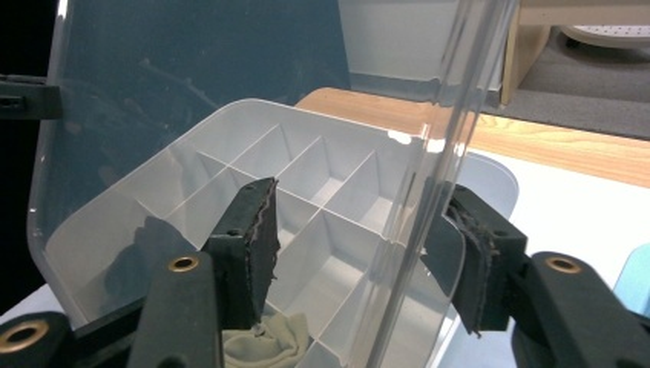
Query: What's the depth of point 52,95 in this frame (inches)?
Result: 8.4
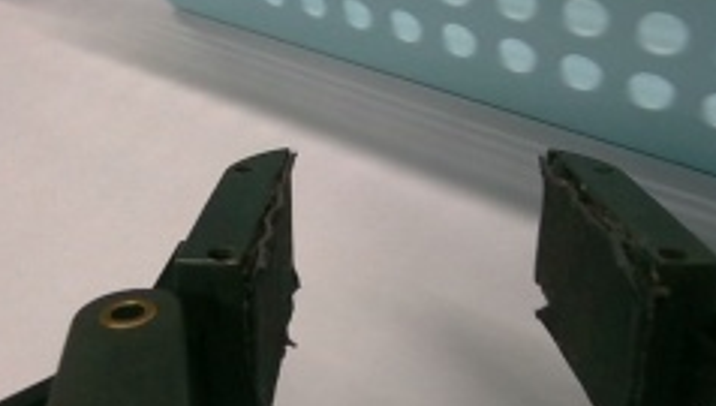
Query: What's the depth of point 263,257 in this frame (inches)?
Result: 3.1
